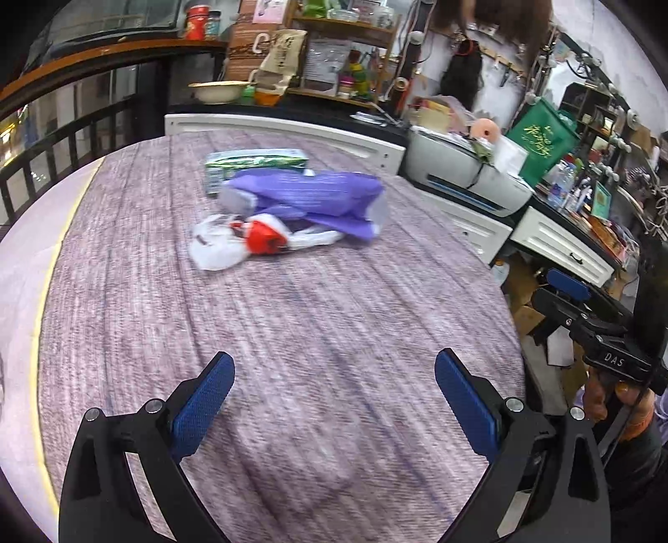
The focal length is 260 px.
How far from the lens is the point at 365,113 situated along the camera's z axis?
0.681 meters

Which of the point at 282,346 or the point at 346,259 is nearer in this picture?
the point at 282,346

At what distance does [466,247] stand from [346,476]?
1.010ft

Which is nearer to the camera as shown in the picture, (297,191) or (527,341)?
(297,191)

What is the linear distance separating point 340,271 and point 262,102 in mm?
669

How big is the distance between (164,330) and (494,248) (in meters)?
0.941

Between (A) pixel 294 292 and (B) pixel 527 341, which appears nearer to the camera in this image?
(A) pixel 294 292

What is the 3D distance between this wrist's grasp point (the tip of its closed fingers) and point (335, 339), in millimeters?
48

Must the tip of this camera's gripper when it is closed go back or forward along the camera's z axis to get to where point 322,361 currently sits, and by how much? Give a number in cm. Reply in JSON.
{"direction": "forward", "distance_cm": 3.4}

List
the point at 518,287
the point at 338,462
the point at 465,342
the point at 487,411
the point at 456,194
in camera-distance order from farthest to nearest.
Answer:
the point at 518,287
the point at 456,194
the point at 465,342
the point at 338,462
the point at 487,411

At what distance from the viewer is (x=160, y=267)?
185 mm

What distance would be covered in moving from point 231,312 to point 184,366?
0.175 ft

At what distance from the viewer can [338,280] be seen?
220 millimetres

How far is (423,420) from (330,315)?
0.102 m

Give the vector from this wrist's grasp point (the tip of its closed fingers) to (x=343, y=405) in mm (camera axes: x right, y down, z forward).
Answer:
(5, 43, 15)

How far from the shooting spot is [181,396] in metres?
0.072

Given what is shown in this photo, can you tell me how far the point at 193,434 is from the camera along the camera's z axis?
0.217 ft

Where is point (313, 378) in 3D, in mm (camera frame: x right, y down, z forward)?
(-14, 62, 155)

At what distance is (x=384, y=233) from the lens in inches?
11.34

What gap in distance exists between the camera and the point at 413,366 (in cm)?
17.5

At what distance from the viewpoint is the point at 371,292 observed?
21.9 centimetres

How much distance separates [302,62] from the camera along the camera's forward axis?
2.153 feet

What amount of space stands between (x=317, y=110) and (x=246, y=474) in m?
0.790

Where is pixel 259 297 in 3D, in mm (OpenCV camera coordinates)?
(-57, 13, 190)

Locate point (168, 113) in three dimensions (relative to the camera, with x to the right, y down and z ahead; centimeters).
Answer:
(-56.1, -55.9, 58.6)

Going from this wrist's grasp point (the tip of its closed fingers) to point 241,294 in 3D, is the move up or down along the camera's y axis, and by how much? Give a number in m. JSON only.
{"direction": "up", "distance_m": 0.024}

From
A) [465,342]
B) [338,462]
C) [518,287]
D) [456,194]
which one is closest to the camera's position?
[338,462]
